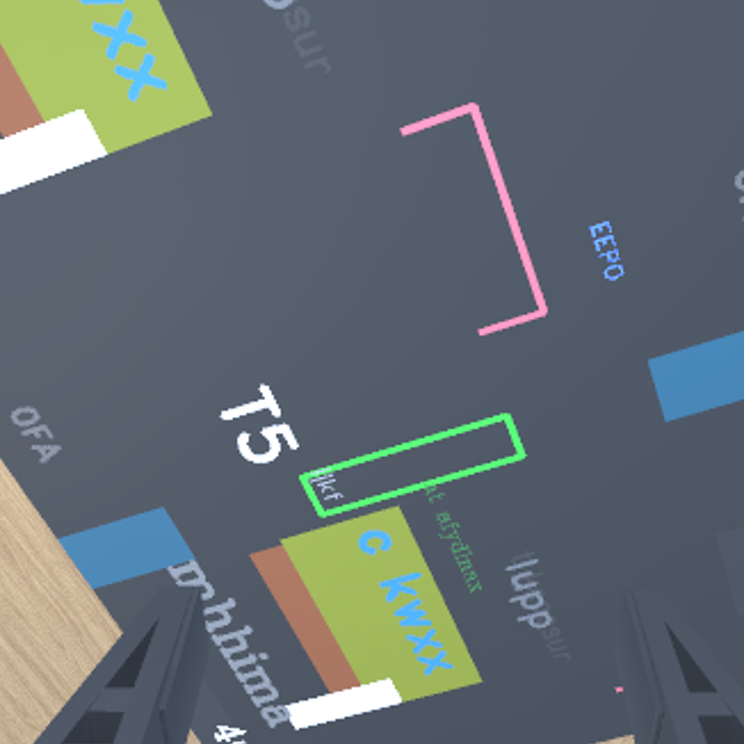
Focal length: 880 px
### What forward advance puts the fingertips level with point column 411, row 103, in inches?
around 11 in

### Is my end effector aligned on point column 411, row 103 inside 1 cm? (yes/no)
no

